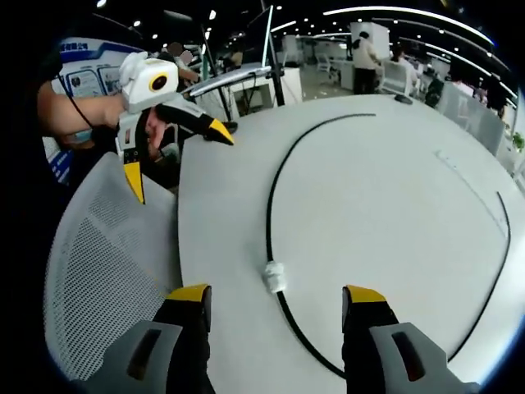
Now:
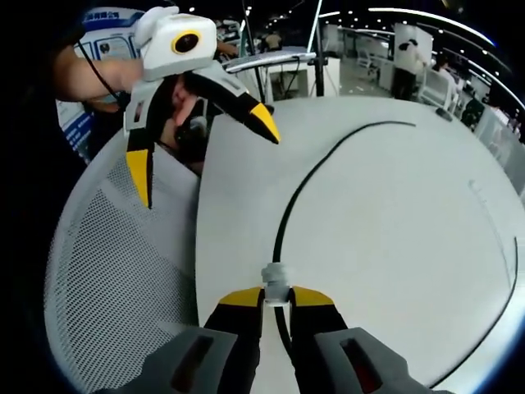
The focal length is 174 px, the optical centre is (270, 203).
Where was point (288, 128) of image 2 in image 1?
[254, 140]
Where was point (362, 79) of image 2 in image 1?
[324, 83]
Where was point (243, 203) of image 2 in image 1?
[220, 210]
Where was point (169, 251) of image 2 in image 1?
[158, 265]
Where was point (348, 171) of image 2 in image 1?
[313, 165]
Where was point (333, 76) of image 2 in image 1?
[292, 85]
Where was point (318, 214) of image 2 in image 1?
[290, 207]
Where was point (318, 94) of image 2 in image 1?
[279, 104]
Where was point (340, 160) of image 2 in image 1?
[304, 157]
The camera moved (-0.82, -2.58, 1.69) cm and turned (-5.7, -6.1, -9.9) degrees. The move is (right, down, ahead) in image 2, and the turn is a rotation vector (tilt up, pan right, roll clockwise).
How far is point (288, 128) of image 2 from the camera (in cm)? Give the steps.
In image 1: (254, 140)
Lens distortion: too large to triangulate
Depth by eye ≈ 35.4 cm
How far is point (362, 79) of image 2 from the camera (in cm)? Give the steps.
In image 1: (324, 83)
Lens distortion: too large to triangulate
Depth by eye ≈ 293.2 cm
